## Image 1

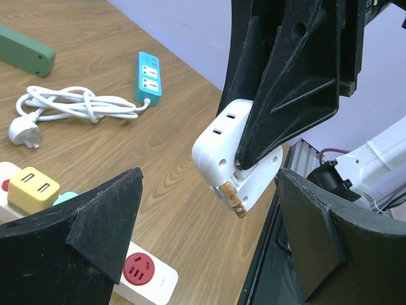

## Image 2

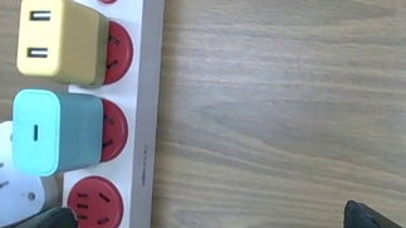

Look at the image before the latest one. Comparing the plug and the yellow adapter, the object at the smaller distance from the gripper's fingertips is the yellow adapter.
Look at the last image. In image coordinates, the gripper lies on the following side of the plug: right.
